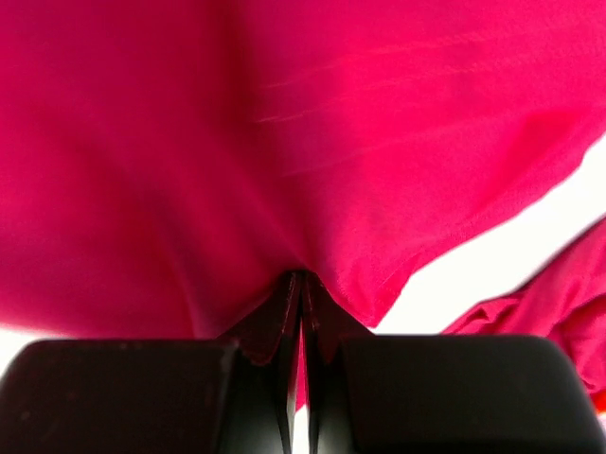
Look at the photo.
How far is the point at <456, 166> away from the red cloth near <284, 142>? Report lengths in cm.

7.6

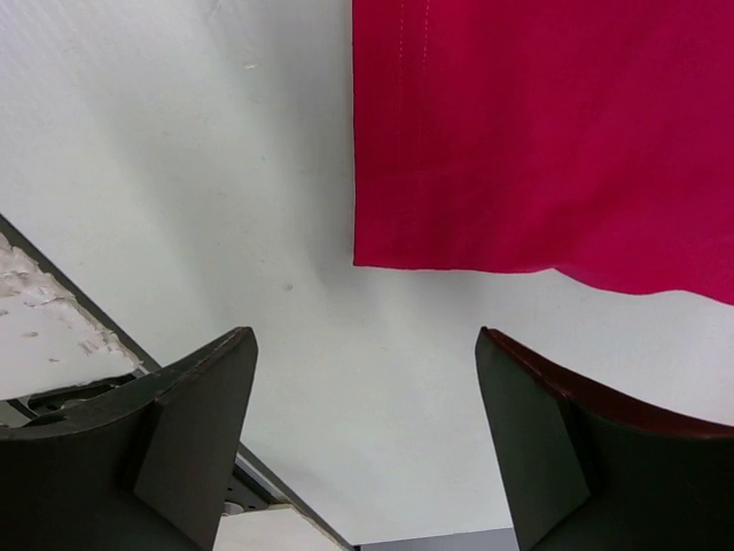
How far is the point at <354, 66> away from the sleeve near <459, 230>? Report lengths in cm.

7.6

